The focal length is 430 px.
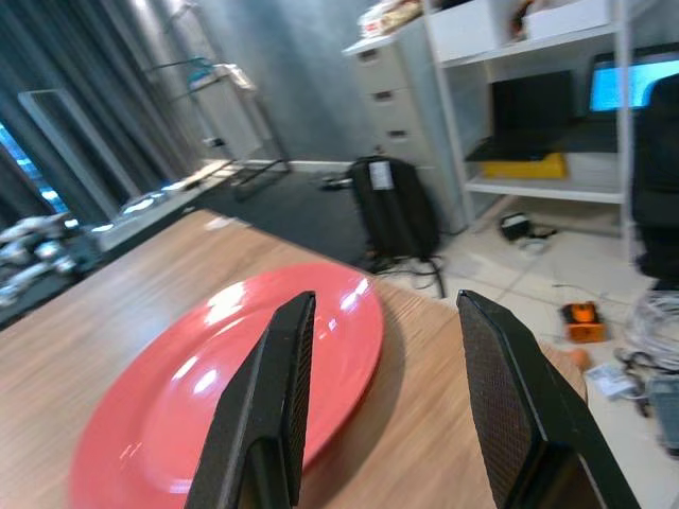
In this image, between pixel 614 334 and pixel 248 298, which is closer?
pixel 248 298

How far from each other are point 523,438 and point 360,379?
170 mm

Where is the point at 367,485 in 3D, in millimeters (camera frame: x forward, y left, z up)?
(199, -13, -109)

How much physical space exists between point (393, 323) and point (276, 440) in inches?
8.64

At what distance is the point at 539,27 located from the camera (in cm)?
92.3

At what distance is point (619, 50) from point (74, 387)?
1033 millimetres

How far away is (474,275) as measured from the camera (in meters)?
1.252

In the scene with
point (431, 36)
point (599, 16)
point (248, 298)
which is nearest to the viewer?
point (248, 298)

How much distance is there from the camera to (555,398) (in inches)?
2.65

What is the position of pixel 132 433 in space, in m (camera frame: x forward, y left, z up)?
(0.273, 0.133, -0.117)

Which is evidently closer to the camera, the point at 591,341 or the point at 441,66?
the point at 591,341

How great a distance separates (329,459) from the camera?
8.44 inches

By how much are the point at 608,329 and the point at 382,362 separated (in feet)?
2.805

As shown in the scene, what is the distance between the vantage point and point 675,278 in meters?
0.894

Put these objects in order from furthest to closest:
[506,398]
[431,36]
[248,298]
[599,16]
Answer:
[431,36]
[599,16]
[248,298]
[506,398]

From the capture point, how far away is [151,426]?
0.905 feet

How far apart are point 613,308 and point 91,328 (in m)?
1.002

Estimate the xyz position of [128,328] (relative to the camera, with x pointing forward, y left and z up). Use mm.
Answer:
(437, 215, -80)

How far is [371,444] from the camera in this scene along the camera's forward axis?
0.215m

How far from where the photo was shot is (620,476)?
62 mm

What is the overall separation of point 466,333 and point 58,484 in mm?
290

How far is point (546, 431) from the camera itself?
64 mm
